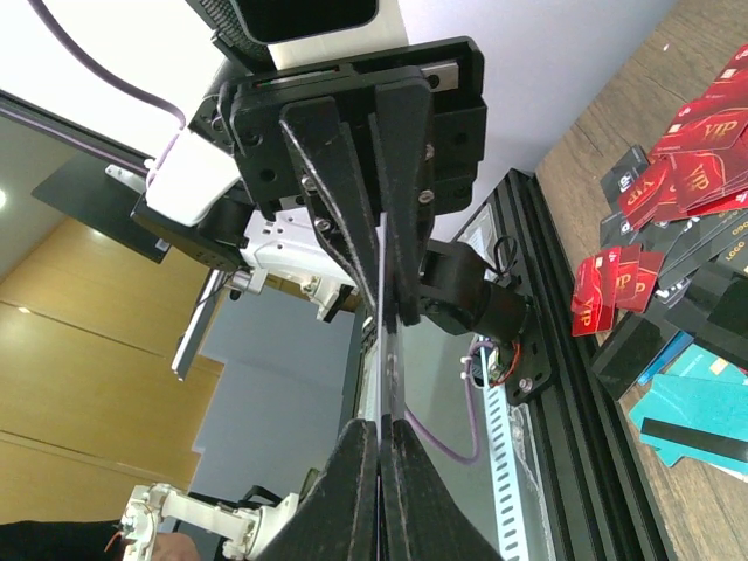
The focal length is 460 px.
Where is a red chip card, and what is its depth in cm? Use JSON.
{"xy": [650, 262], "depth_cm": 39.3}
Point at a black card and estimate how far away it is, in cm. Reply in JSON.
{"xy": [616, 181], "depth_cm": 48.5}
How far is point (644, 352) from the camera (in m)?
0.37
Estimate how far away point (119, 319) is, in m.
3.22
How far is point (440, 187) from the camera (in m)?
0.20
